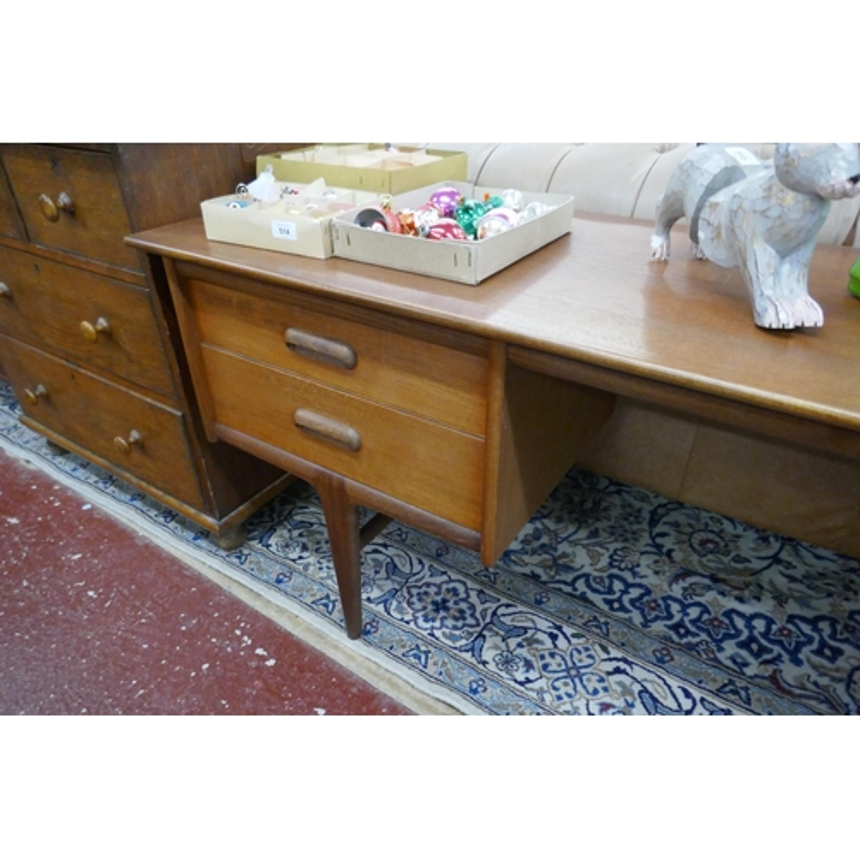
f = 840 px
What's the wooden tapered desk leg's width (cm)? 4.5cm or so.
Work out how far the chest drawer front near (353,353) is from the camera's viewpoint. Give it in cm. 116.6cm.
I'm curious how long the cardboard tray of trinkets near (449,250) is. Give it in cm. I'd say 32.6cm.
